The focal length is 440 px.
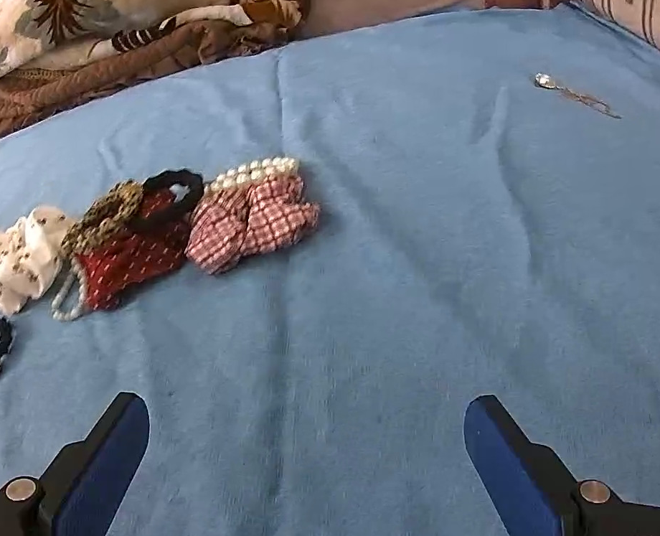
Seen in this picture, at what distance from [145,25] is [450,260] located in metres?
0.463

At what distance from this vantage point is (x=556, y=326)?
185 mm

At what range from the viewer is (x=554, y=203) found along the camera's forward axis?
9.36 inches

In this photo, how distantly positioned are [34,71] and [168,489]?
560 millimetres

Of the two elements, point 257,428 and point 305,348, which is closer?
point 257,428

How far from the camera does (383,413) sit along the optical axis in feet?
0.567

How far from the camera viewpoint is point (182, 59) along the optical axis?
0.487m

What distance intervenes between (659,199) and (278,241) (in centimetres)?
24.6

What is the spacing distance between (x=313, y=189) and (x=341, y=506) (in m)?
0.191

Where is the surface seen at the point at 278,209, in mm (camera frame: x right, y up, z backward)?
(-28, 33, -243)

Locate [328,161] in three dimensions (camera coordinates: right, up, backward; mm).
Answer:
(-1, 72, -295)

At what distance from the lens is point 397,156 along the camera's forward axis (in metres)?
0.289

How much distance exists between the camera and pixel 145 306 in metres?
0.233

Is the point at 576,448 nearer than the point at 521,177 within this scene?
Yes

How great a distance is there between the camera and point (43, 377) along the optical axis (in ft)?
0.673

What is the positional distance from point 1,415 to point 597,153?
416 mm

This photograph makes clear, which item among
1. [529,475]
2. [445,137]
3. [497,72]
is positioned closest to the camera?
[529,475]

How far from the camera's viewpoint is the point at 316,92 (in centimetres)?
37.0

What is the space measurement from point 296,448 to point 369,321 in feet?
0.225

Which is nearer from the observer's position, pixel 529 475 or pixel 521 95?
pixel 529 475

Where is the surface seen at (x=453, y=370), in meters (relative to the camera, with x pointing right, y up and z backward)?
(0.053, -0.044, -0.180)

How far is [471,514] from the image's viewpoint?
13.8 cm

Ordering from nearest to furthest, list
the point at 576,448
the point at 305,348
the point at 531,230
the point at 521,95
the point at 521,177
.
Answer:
the point at 576,448 < the point at 305,348 < the point at 531,230 < the point at 521,177 < the point at 521,95
